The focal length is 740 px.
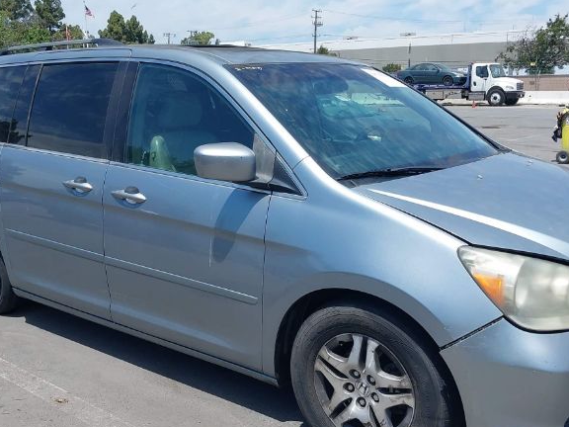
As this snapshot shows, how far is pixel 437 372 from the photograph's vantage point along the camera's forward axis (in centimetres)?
290

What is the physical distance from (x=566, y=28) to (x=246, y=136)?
189 ft

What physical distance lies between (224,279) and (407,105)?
5.26 ft

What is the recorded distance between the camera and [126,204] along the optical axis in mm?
3991

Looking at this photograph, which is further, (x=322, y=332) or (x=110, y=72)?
(x=110, y=72)

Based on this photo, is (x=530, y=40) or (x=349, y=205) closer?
(x=349, y=205)

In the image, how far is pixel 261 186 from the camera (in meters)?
3.47

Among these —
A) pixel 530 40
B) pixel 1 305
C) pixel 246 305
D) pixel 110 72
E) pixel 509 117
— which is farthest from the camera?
pixel 530 40

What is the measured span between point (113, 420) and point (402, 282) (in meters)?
1.82

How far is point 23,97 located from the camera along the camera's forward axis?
4978 millimetres

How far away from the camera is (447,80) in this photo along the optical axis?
4206 centimetres

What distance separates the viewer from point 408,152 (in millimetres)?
3820

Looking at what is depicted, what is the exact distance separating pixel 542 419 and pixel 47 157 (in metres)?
3.24

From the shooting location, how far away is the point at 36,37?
55353 millimetres

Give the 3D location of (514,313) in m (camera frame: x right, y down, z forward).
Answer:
(0.86, 0.38, 2.75)

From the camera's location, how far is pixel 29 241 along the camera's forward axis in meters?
4.73

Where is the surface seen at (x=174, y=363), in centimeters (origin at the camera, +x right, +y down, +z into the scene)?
(-68, 93, 455)

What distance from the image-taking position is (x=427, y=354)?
2.92 metres

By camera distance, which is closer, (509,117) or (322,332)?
(322,332)

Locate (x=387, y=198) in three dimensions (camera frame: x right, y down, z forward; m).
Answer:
(0.45, -0.07, 3.17)

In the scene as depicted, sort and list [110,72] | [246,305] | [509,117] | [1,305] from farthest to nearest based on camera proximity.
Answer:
1. [509,117]
2. [1,305]
3. [110,72]
4. [246,305]

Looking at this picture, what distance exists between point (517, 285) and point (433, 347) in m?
0.42

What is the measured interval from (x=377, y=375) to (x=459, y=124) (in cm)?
207
